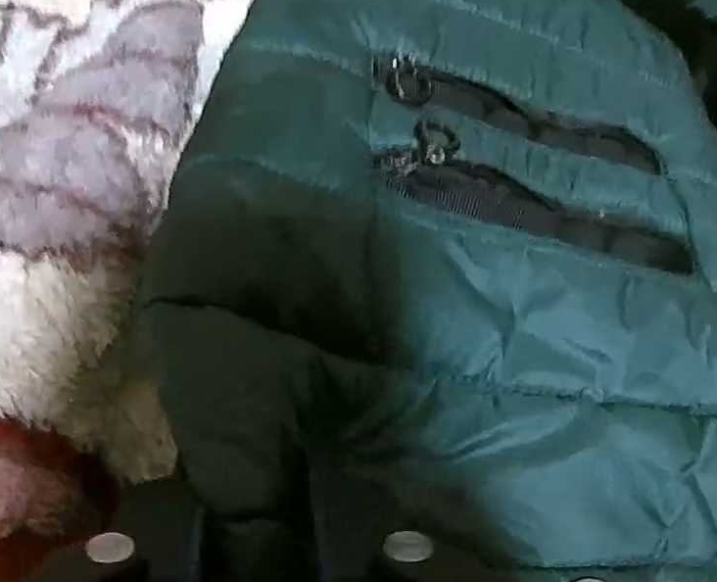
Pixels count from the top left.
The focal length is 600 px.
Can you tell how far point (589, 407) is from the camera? 141 millimeters
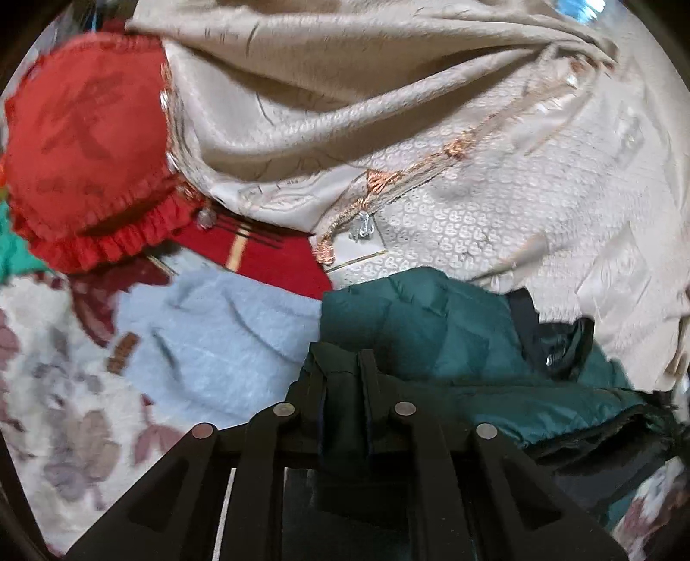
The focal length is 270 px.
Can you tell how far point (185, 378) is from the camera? 193 millimeters
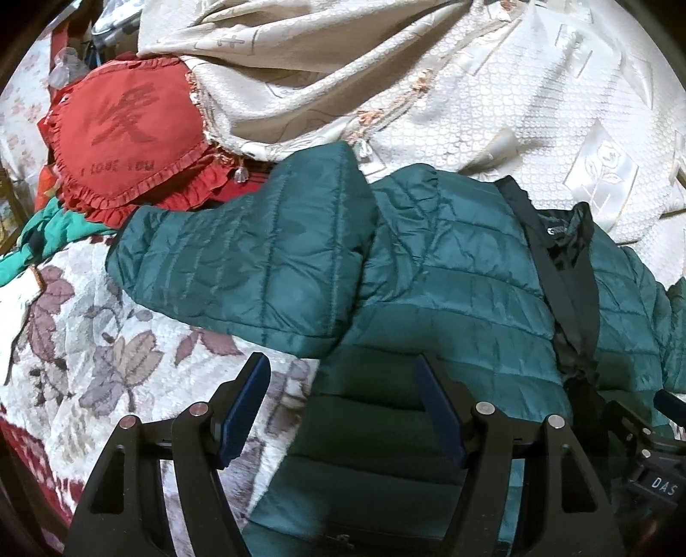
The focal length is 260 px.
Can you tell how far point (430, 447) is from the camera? 131 millimeters
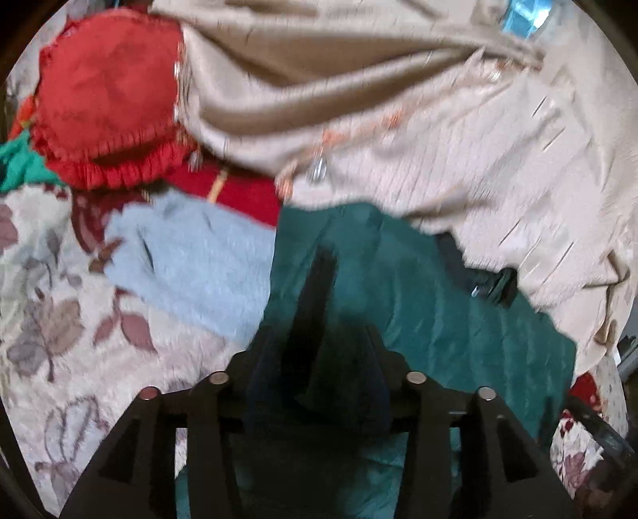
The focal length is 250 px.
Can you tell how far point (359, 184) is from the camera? 291 millimeters
